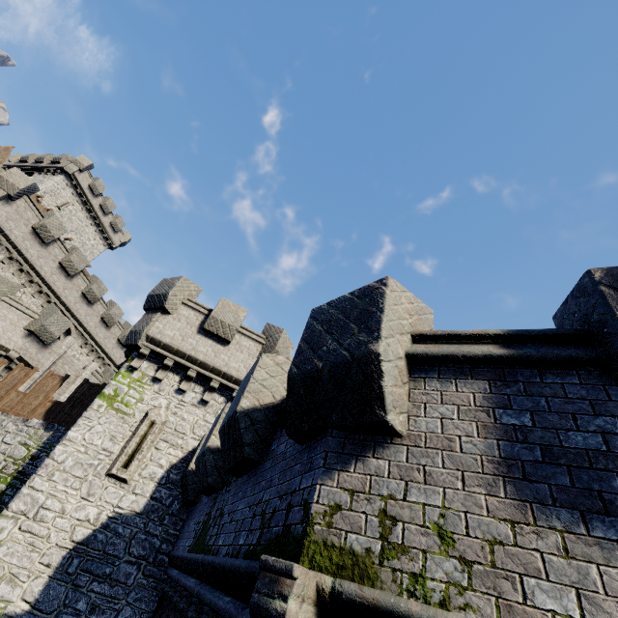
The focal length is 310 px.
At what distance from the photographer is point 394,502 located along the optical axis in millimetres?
2529

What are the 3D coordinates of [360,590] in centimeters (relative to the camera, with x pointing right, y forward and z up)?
(36, 218, -198)

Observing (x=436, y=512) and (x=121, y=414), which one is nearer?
(x=436, y=512)

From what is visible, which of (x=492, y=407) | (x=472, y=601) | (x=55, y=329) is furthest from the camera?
(x=55, y=329)

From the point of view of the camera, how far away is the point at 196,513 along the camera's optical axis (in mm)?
8492

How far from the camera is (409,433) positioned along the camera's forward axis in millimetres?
2902

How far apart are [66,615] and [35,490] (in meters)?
3.29

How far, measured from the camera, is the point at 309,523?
260 cm

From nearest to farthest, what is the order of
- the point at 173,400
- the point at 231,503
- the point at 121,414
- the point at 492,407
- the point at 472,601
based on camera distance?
the point at 472,601, the point at 492,407, the point at 231,503, the point at 121,414, the point at 173,400

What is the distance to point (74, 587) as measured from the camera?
8258 mm

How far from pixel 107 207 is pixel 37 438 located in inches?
1443

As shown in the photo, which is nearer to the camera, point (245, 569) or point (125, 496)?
point (245, 569)

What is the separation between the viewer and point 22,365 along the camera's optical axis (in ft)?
48.8

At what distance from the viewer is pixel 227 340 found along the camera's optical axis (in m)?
13.5

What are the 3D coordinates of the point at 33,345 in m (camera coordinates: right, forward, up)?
(-16.90, 18.94, -2.22)

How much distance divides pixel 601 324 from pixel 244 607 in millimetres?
4500

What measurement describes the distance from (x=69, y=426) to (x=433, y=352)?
14775mm

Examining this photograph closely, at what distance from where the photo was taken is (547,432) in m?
2.57

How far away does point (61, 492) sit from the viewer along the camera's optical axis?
9156mm

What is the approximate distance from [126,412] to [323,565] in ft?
36.1

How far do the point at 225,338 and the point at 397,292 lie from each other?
426 inches

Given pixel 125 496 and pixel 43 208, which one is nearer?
pixel 125 496

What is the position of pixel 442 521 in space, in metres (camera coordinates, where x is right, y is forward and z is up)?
(1.01, 2.34, -1.61)
